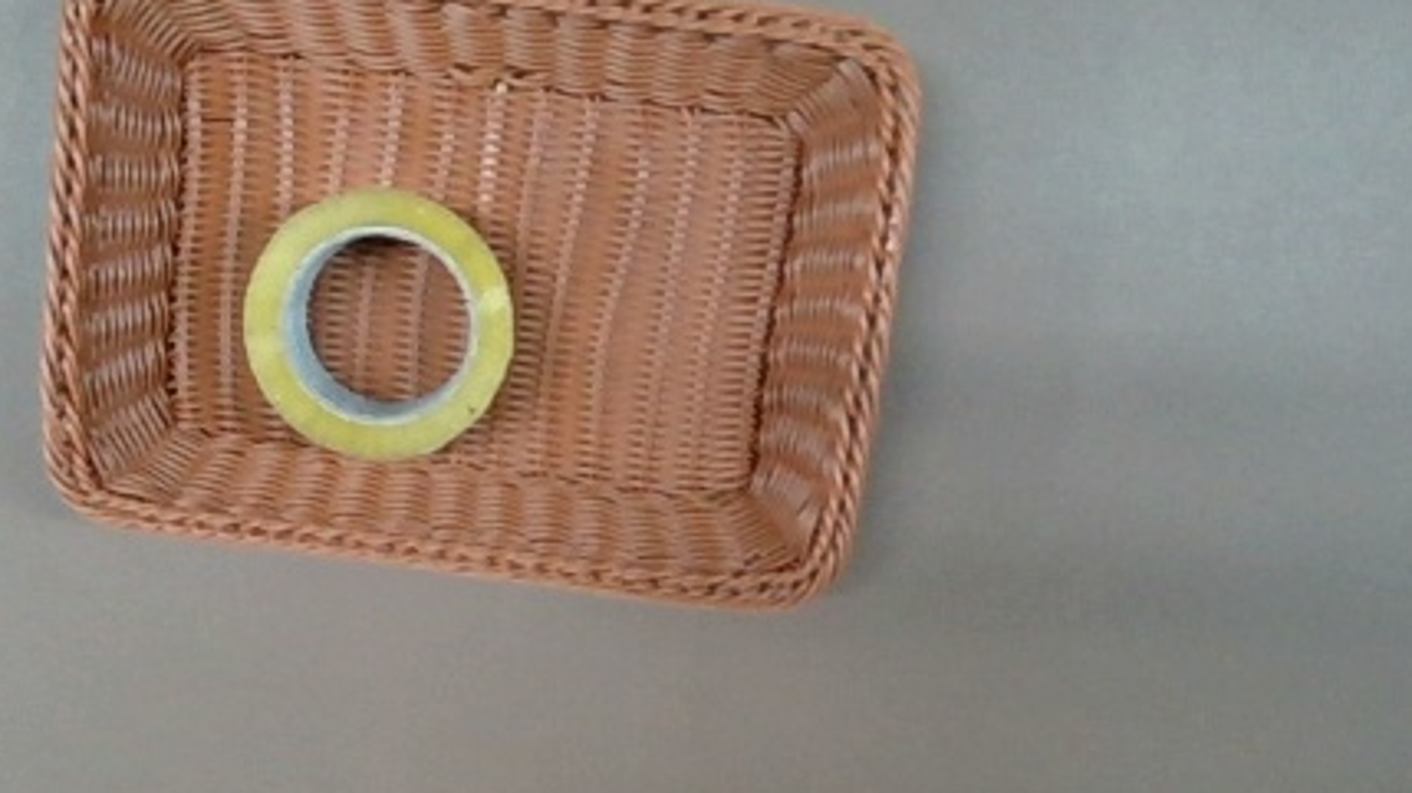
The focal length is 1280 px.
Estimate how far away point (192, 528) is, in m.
0.546
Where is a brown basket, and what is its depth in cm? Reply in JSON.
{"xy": [682, 169], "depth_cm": 56.9}
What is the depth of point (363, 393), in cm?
59.0
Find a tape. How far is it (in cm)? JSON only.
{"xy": [360, 426], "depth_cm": 54.6}
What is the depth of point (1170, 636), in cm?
60.8
